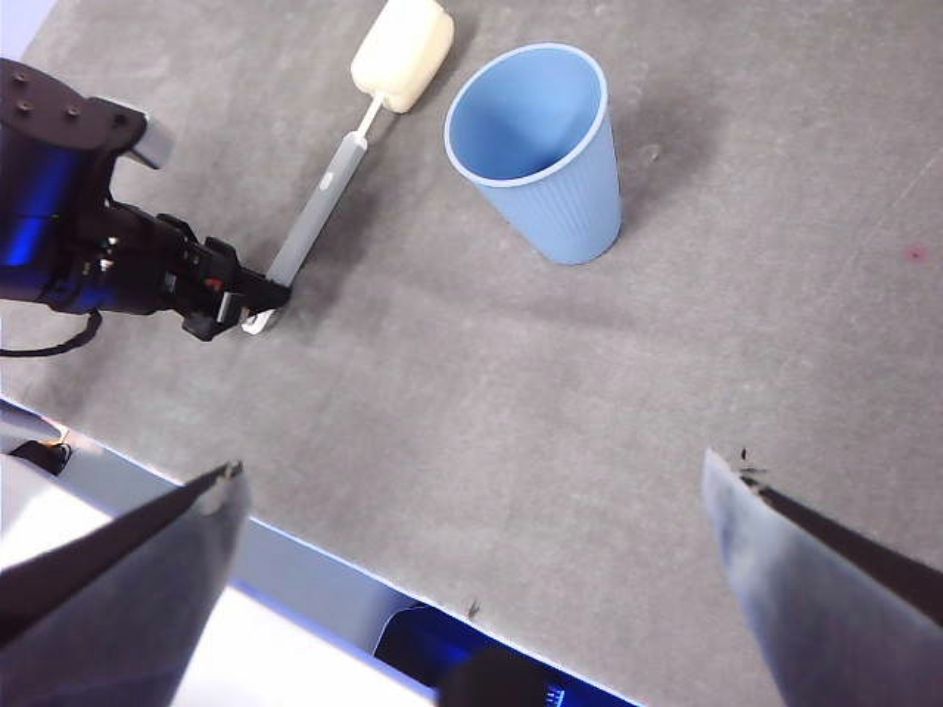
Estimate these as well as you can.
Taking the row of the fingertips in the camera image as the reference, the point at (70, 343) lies above it.
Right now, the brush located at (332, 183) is 404 millimetres from the gripper tips.
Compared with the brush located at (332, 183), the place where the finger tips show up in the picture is lower.
